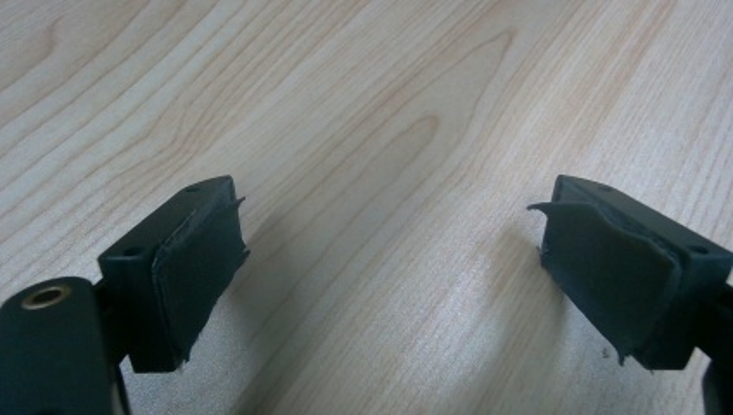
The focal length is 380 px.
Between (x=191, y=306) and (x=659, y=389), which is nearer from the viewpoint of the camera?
(x=191, y=306)

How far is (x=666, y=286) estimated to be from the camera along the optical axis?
61 mm

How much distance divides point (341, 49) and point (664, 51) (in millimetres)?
117

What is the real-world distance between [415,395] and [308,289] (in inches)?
1.52

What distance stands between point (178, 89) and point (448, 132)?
93 millimetres

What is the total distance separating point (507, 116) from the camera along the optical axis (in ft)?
0.406

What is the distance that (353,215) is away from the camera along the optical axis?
111 millimetres

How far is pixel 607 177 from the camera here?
11.6cm

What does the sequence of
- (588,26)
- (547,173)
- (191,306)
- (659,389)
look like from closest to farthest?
(191,306)
(659,389)
(547,173)
(588,26)

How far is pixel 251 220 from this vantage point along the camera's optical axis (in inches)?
4.37

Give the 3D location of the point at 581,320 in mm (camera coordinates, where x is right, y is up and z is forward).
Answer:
(58, -30, 100)

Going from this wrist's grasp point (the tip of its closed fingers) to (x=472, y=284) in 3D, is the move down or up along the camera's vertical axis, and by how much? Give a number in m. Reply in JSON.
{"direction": "down", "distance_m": 0.026}

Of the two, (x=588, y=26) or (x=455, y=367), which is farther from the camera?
(x=588, y=26)

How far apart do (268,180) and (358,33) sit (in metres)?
0.065

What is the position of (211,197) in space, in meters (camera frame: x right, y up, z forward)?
(-0.034, 0.002, 0.082)

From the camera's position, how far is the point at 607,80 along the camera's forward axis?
12.9 cm

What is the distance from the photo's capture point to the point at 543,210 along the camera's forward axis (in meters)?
0.094

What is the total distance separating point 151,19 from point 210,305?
12.1 cm

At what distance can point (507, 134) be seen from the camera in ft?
0.398

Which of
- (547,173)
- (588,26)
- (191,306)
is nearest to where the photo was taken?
(191,306)

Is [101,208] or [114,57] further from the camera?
[114,57]

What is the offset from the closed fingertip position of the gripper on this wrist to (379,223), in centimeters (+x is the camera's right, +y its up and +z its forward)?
(-0.1, -0.9, 0.2)

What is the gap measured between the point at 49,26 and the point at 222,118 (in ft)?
0.266

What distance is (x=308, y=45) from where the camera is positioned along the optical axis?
0.135 metres

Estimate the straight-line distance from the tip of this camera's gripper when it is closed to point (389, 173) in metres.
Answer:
0.010

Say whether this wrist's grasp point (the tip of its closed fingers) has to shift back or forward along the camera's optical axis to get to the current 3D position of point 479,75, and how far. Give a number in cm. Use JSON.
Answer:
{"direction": "forward", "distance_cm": 2.2}

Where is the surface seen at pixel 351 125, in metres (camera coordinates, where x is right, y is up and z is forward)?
(-0.005, 0.027, 0.122)
